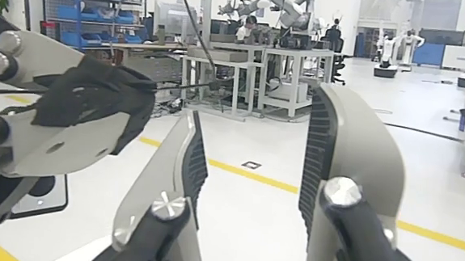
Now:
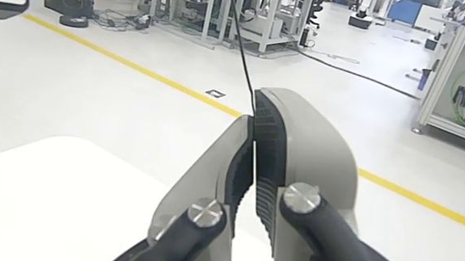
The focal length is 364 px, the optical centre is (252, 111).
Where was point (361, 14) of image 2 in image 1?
[384, 65]
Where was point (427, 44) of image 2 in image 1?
[459, 82]
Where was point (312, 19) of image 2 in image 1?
[336, 77]
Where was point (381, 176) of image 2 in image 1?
[434, 229]
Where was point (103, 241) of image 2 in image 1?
out of view
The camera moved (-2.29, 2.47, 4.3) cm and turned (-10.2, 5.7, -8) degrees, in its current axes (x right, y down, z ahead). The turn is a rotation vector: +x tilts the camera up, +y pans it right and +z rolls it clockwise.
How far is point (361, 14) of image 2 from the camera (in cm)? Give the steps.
In image 1: (384, 65)
Lens distortion: small
With the camera's turn undone = (384, 65) rotated by (10.2, -5.7, 8) degrees = (358, 16)
Shift in x = 358 - 361 = -3 px, too small to triangulate
Depth ≈ 650.2 cm
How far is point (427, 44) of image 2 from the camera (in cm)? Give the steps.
In image 1: (459, 82)
Lens distortion: small
With the camera's turn undone = (459, 82) rotated by (10.2, -5.7, 8) degrees = (424, 45)
Shift in x = 424 - 427 = -3 px, too small to triangulate
Depth ≈ 609.2 cm
